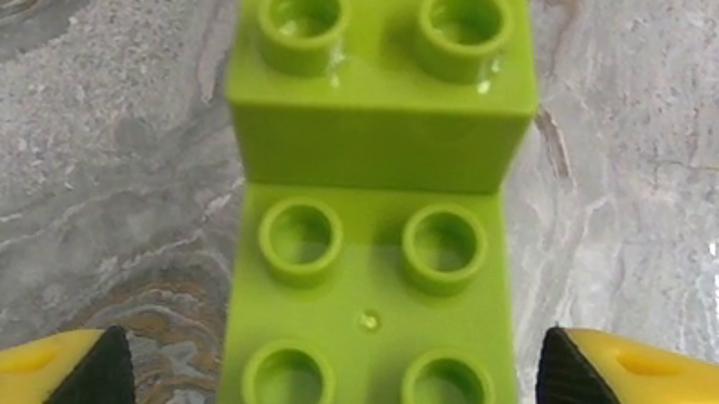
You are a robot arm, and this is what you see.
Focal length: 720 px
Prompt: Relative to the gripper, how far over to the left or right is the lime brick at pixel x=370, y=359?
Response: For the fingers to line up with the lime brick at pixel x=370, y=359, the hand should shift 4 mm to the right.

Prompt: How much up-down offset separates the green brick at pixel x=381, y=59 from the TCP's approach line in the tool frame?
Response: The gripper's vertical error to the green brick at pixel x=381, y=59, expressed in its own frame, is 43 mm up.

Prompt: The green brick at pixel x=381, y=59 is how far from the camera?
Response: The range from the camera to the green brick at pixel x=381, y=59 is 75 mm.

Prompt: Tell me the up/down offset of the lime brick at pixel x=370, y=359 relative to the end effector's line of sight in the wrist image.
Response: In end-effector coordinates, the vertical delta from the gripper's pointing axis to the lime brick at pixel x=370, y=359 is 15 mm up.

